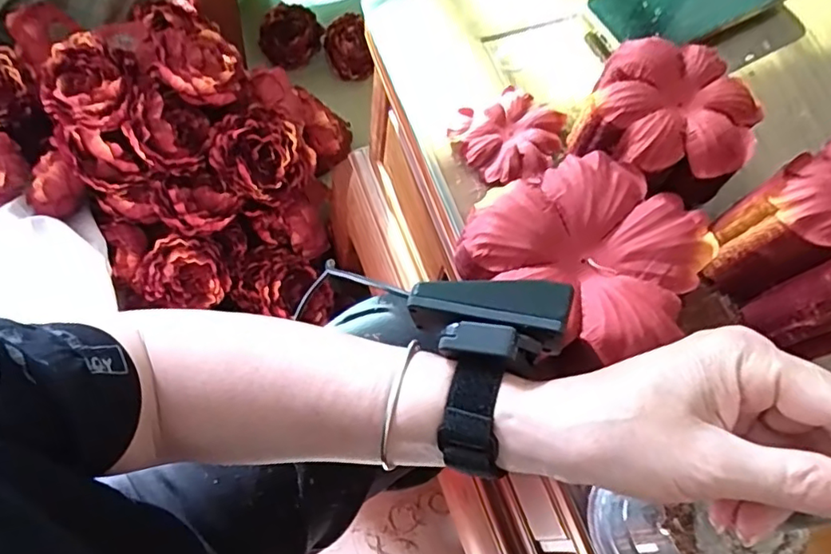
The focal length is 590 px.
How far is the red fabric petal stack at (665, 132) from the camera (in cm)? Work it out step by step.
Opposite edges: (596, 82), (752, 156)
Actual size ≈ 11.6 cm
Size in the image = √((752 − 596)² + (156 − 82)²) = 173 px
Depth = focal length × actual size / size in the image = 590 × 11.6 / 173 = 39.6 cm
